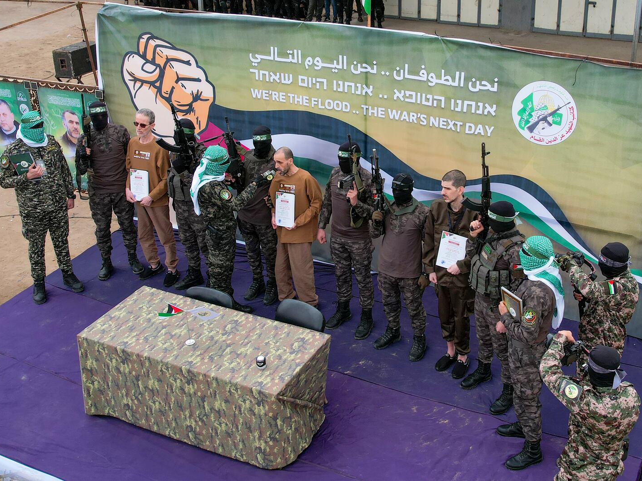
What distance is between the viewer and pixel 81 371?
17.8ft

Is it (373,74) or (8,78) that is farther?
(8,78)

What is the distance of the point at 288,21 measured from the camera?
22.3 feet

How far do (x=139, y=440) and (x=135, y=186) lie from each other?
9.35 ft

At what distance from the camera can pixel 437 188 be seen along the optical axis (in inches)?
260

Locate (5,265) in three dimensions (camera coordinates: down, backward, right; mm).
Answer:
(323, -8766, -4037)

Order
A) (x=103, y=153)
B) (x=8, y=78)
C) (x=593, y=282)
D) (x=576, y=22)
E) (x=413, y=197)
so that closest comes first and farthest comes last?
1. (x=593, y=282)
2. (x=413, y=197)
3. (x=103, y=153)
4. (x=8, y=78)
5. (x=576, y=22)

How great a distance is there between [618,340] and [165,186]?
14.8ft

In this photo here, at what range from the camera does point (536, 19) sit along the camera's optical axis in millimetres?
13747

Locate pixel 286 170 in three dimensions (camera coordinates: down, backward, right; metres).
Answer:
(-0.64, -6.23, -0.32)

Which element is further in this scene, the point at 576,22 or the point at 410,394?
the point at 576,22

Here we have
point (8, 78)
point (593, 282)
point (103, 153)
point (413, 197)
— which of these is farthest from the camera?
point (8, 78)

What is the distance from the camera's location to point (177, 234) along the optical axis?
8.35 meters

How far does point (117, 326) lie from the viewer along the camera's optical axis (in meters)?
5.38

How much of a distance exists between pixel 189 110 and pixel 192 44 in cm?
72

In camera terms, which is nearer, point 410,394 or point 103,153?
point 410,394

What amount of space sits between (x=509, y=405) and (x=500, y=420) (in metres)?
0.16

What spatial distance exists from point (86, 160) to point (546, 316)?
4963mm

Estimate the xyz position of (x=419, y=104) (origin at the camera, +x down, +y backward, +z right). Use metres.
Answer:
(-1.28, -6.41, 0.93)

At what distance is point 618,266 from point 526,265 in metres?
0.86

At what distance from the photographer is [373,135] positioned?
267 inches

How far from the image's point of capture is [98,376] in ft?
17.6

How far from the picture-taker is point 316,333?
5.17m
